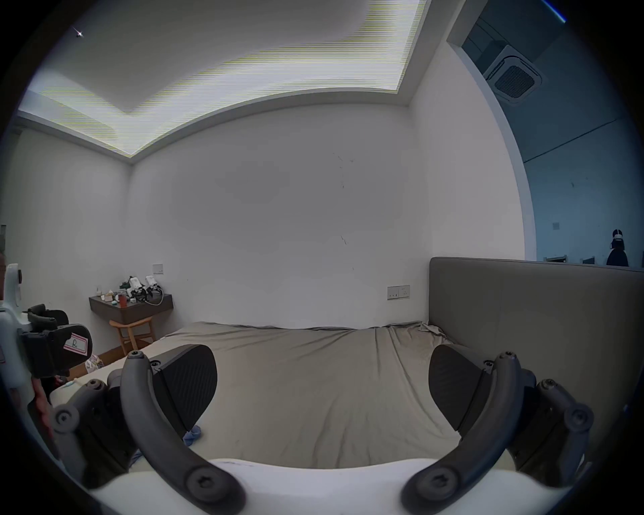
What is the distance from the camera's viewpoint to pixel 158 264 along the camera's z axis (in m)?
1.435

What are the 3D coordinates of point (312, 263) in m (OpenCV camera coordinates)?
(-0.070, 0.035, 1.354)

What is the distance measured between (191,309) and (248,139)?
1.574 m

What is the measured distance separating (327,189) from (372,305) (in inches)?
35.72

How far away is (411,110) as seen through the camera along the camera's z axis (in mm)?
1242

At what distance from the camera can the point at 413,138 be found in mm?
1276

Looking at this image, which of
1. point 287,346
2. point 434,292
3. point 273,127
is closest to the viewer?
point 287,346

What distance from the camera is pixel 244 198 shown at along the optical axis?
1363mm

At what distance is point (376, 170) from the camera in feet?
4.286

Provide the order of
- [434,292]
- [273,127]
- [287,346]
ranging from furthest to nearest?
1. [273,127]
2. [434,292]
3. [287,346]

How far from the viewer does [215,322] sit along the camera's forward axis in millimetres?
1418

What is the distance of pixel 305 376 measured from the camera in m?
0.778

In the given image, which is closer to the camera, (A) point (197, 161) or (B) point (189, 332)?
(B) point (189, 332)

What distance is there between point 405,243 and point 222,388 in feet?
4.650

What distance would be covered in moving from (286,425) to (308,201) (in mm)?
1303

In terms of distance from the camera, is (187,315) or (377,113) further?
(187,315)

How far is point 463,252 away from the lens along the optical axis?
0.930 m

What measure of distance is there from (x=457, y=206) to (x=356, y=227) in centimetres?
70.0

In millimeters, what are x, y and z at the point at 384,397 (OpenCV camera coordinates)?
(243, 543, 587)

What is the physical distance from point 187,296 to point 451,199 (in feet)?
7.238

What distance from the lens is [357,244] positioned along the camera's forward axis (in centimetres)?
133.2

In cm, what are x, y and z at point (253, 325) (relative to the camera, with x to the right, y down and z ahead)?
(-54.5, 53.9, 139.7)
